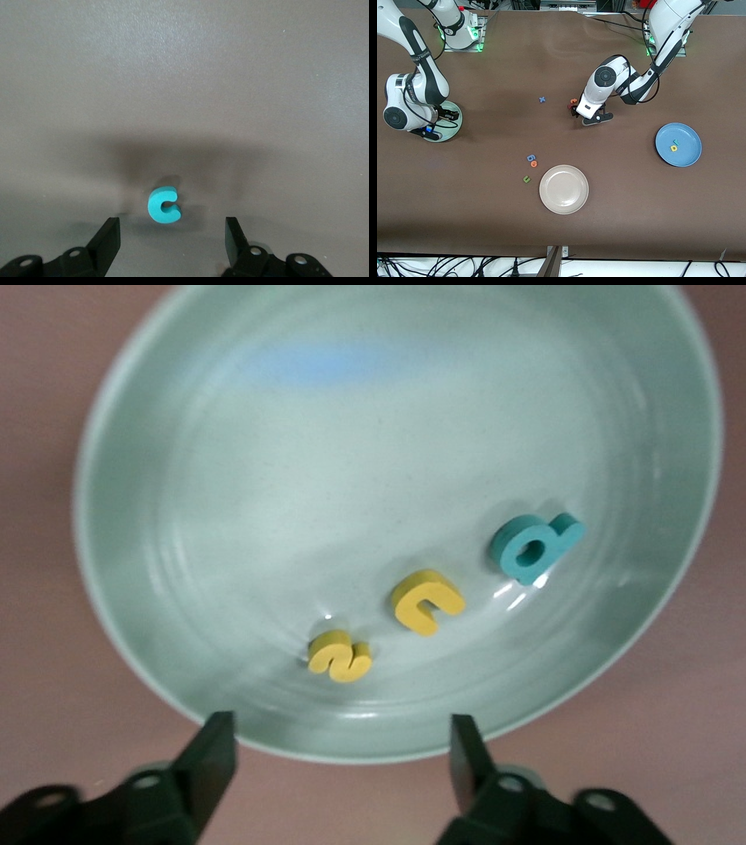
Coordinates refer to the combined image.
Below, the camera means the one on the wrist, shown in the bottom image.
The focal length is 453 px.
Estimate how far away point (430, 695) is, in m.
0.204
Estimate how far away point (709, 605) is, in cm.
21.4
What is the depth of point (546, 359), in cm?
13.3
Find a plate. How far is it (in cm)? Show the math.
Position in the image: (175, 483)
Endpoints: (74, 524), (706, 524)
Apparent span = 706 - 74 = 632 px
Physical span ~ 19.2 cm
Depth = focal length * physical span / apparent span = 453 * 19.2 / 632 = 13.8 cm
